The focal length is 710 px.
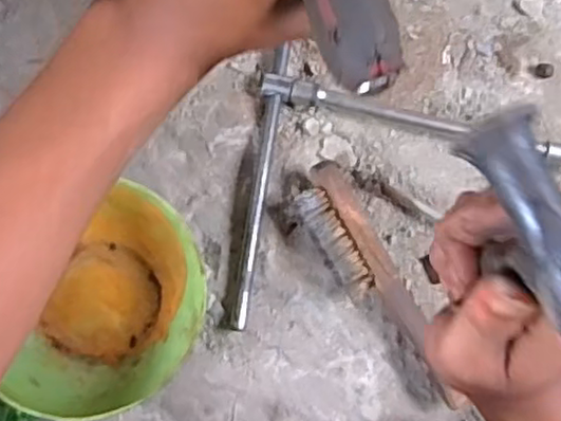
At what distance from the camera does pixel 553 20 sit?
66.6 cm

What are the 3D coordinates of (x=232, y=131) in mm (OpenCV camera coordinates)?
(-44, -72, 648)

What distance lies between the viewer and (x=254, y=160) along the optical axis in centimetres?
64.8

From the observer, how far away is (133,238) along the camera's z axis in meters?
0.636

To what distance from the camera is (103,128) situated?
0.957 ft

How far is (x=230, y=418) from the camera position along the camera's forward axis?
2.003 ft

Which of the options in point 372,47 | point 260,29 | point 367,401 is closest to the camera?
point 372,47

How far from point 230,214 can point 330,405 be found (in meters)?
0.191

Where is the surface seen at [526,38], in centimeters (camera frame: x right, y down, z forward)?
(23.3, -16.2, 66.6)

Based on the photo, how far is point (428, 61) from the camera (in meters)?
0.660

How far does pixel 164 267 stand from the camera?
2.055ft

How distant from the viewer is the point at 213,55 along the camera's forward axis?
0.984ft

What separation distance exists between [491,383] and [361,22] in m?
0.149

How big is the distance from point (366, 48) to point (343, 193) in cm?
35.6

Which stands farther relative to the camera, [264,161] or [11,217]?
[264,161]

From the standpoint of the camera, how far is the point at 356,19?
25.9cm

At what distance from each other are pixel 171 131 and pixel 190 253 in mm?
123

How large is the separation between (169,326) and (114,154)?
0.338 metres

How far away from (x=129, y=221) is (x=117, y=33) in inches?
13.88

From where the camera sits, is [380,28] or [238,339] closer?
[380,28]

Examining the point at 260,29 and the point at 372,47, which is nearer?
the point at 372,47

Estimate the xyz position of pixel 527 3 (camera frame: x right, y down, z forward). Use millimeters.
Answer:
(234, -196, 668)

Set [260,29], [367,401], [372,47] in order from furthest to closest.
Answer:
1. [367,401]
2. [260,29]
3. [372,47]
